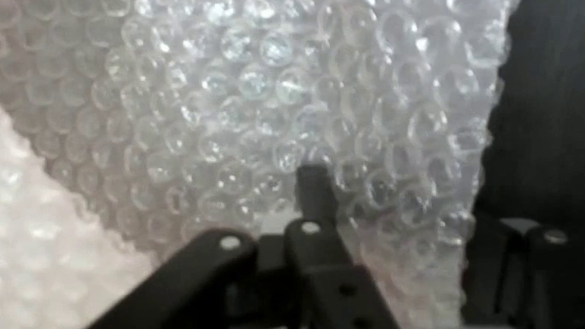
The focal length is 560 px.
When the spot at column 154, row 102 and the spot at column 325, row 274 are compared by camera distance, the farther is the spot at column 154, row 102.
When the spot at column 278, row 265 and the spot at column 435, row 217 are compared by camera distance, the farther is the spot at column 435, row 217.
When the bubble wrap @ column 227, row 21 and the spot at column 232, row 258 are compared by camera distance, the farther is the bubble wrap @ column 227, row 21.
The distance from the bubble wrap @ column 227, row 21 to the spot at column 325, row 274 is 7.5 centimeters.
